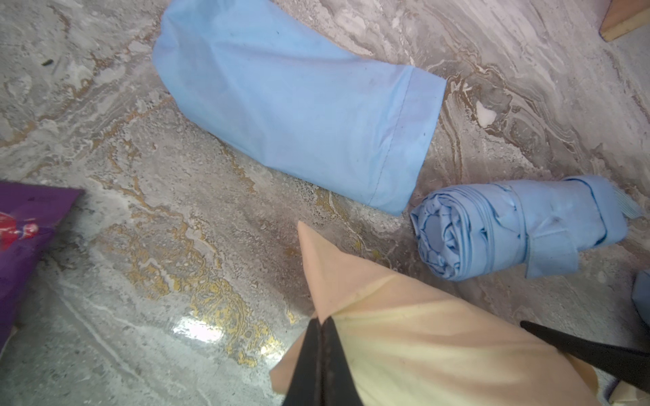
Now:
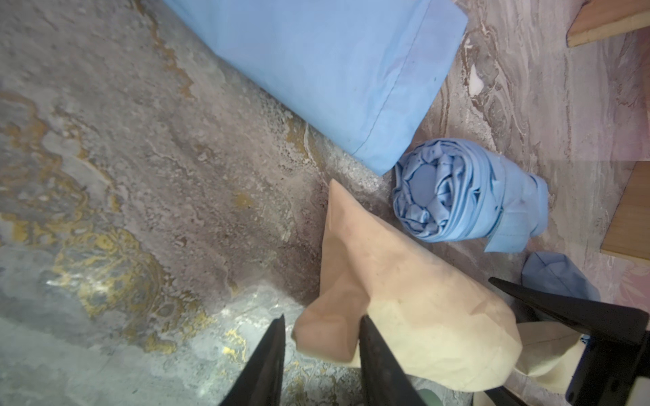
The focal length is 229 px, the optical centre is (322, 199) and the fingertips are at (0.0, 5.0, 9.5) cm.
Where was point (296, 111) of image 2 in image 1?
[318, 184]
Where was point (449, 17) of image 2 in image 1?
[428, 84]
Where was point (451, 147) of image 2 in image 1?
[446, 199]
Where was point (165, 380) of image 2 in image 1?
[251, 388]
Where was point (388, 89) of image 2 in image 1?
[385, 151]
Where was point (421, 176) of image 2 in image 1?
[431, 226]
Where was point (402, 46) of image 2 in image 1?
[390, 118]
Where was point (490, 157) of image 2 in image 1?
[488, 197]
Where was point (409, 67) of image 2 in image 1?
[400, 132]
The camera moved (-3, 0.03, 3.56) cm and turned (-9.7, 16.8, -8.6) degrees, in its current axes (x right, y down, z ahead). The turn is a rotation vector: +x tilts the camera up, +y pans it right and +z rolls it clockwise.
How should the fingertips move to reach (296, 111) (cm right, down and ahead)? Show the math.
Same point in image 1: (318, 184)
Lens distortion: small
Without the rotation = (318, 184) rotated by (9.7, -16.8, 8.6) degrees = (253, 137)
Parallax in x = 253 − 296 = -43 px
Pixels from centre = 253 − 322 = -69 px
Depth = (focal length × move right − pixels from centre × move ahead) ÷ parallax = (229 × (-3) − (-69) × 3.56) ÷ (-43) = (-687 − (-245.64)) ÷ (-43) = -441.36 ÷ (-43) = 10.3 cm
Right of the camera ≈ -1.2 cm
Down from the camera ≈ -3.7 cm
Offset = (right, down, depth) − fingertips = (-1.2, -3.7, 10.3) − (0.0, 5.0, 9.5) = (-1.2, -8.7, 0.8) cm
Would the fingertips close on that exact spot? no
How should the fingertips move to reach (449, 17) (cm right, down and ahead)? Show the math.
Same point in image 1: (428, 84)
Lens distortion: small
Without the rotation = (428, 84) rotated by (9.7, -16.8, 8.6) degrees = (379, 58)
Parallax in x = 379 − 449 = -70 px
Pixels from centre = 379 − 322 = 57 px
Depth = (focal length × move right − pixels from centre × move ahead) ÷ parallax = (229 × (-3) − 57 × 3.56) ÷ (-70) = (-687 − 202.92) ÷ (-70) = -889.92 ÷ (-70) = 12.7 cm
Right of the camera ≈ 7.1 cm
Down from the camera ≈ -9.5 cm
Offset = (right, down, depth) − fingertips = (7.1, -9.5, 12.7) − (0.0, 5.0, 9.5) = (7.1, -14.5, 3.2) cm
Would the fingertips close on that exact spot? no
